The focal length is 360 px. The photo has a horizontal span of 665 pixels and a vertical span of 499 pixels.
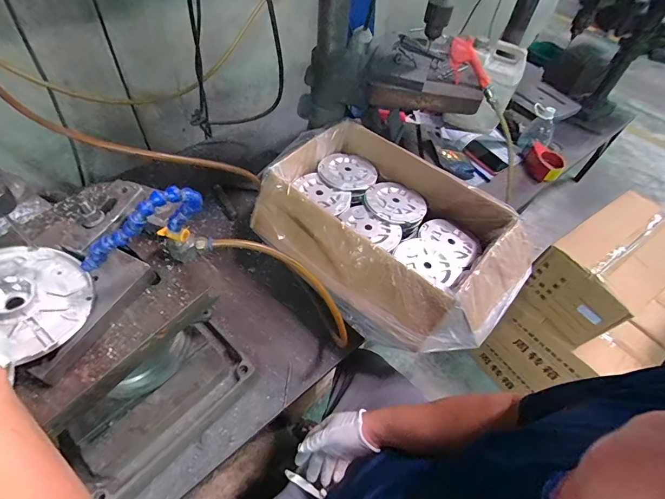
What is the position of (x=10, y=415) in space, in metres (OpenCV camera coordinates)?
(-0.258, 0.133, 0.288)

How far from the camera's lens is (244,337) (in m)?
0.74

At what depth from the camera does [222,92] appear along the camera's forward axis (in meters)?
1.27

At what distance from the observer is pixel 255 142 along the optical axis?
3.706 feet

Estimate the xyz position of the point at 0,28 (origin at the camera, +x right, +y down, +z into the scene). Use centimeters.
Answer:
(-72.5, -48.2, 78.4)

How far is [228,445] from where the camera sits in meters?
0.62

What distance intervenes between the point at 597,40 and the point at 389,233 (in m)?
1.79

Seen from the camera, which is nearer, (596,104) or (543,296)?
(543,296)

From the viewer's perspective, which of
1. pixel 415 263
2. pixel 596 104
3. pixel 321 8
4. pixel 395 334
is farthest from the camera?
pixel 596 104

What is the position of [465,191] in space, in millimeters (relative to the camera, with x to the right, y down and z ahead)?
(273, -118, 738)

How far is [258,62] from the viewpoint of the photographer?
4.276 feet

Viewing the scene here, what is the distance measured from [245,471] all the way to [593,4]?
1.66 meters

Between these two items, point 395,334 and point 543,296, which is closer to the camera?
point 395,334

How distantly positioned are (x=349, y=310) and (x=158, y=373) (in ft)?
1.12

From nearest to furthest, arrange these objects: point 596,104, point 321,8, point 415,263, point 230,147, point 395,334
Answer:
point 395,334 → point 415,263 → point 321,8 → point 230,147 → point 596,104

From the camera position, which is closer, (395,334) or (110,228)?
(110,228)

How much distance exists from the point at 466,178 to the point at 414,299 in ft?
2.03

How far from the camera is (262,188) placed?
2.447ft

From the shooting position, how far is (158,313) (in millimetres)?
425

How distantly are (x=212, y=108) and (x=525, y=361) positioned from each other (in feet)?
4.49

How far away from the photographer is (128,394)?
0.58 metres

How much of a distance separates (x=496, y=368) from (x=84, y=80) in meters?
1.59

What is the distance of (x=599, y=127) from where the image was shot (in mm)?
1521
